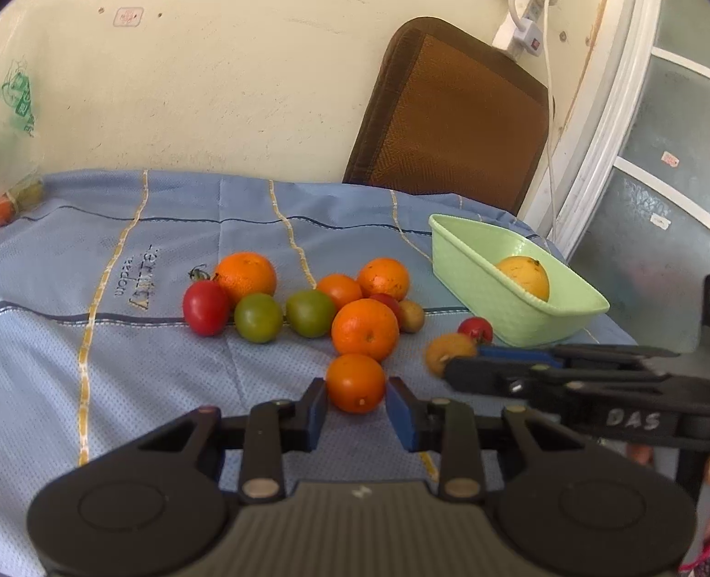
> Camera-to-small orange at x=356, y=382 range? No need to be exact. Answer in a sentence.
The estimated depth of the small orange at x=356, y=382 from the camera is 149 millimetres.
> What's the camera depth reading for the point at x=364, y=320? No need to be exact. Answer in a sentence.
The distance between the camera and the point at x=364, y=320 comes out to 183 millimetres.
> How far does the camera sit from the point at x=262, y=316? No need to be exact. Answer in a sentence.
The distance between the camera and the point at x=262, y=316 comes out to 176 millimetres.
